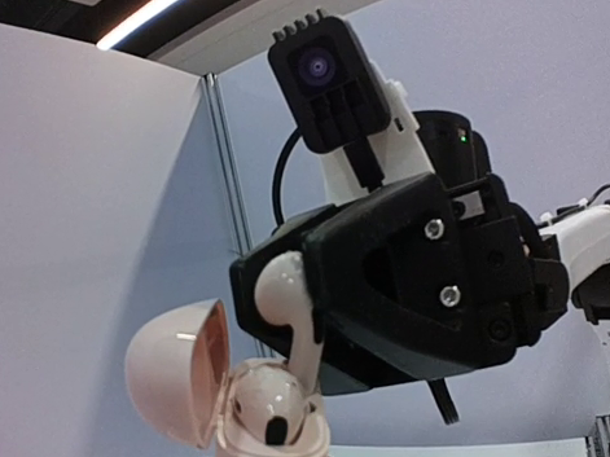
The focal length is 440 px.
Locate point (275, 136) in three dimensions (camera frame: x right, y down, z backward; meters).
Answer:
(-0.067, -0.214, -1.010)

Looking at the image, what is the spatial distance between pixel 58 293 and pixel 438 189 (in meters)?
0.652

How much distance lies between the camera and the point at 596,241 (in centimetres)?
34.7

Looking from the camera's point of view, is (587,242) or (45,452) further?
(45,452)

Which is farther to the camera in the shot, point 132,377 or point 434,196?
point 434,196

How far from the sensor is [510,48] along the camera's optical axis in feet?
2.439

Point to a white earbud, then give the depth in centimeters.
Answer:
[285,302], 8.6 centimeters

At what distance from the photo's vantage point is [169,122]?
3.035ft

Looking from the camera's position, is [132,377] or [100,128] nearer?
[132,377]

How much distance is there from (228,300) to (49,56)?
64.8 cm

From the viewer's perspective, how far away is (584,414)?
713 mm

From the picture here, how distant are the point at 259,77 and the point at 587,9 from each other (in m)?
0.743

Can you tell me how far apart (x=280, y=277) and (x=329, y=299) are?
11mm

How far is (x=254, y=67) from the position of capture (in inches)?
40.10

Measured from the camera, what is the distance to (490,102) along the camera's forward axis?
0.776 meters

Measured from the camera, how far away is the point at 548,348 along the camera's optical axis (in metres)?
0.754

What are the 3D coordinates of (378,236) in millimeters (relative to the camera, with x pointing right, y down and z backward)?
(17, 2, -103)

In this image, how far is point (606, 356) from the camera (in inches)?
17.35
